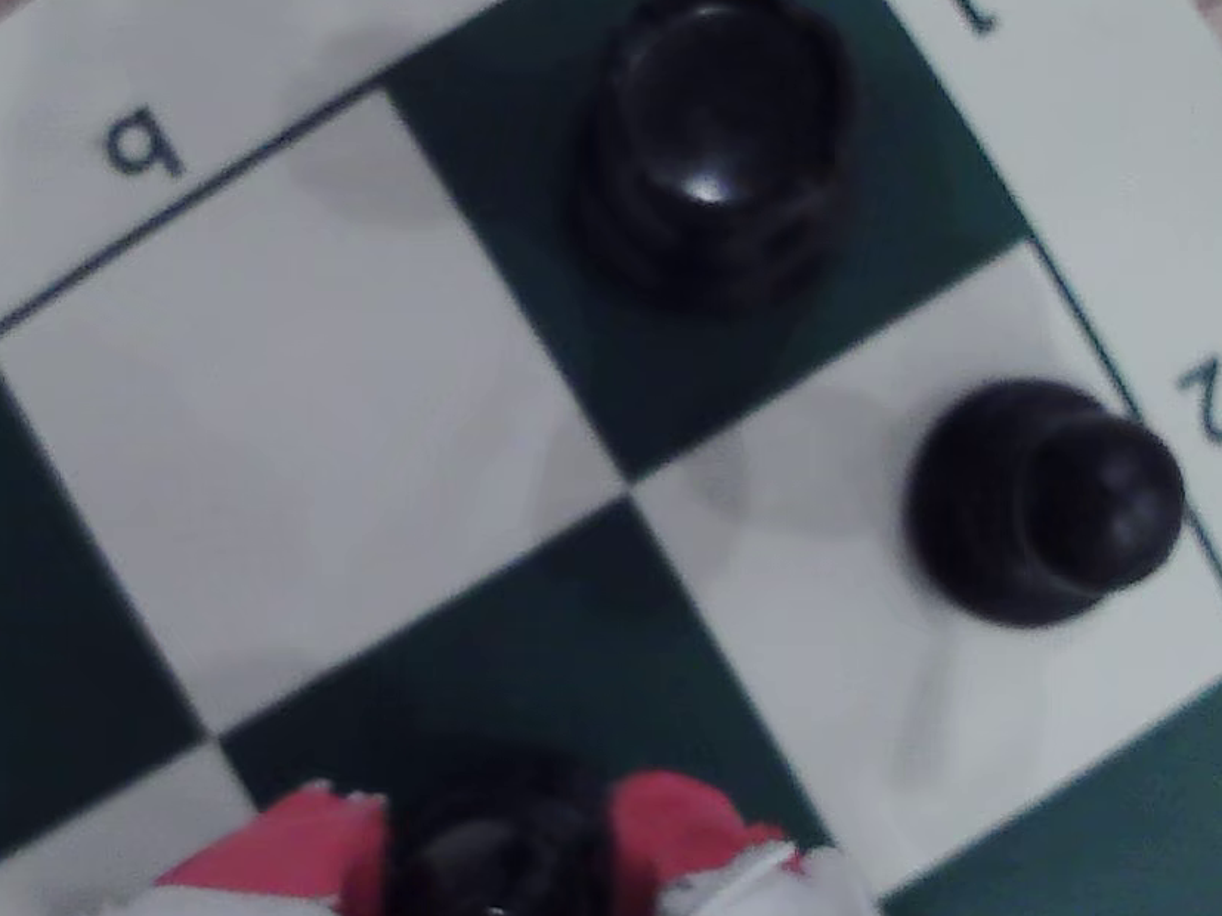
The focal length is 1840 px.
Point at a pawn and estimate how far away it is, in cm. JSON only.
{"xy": [495, 906], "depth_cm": 11.8}
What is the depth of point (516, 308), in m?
0.141
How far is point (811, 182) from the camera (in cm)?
10.5
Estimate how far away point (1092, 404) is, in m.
0.131
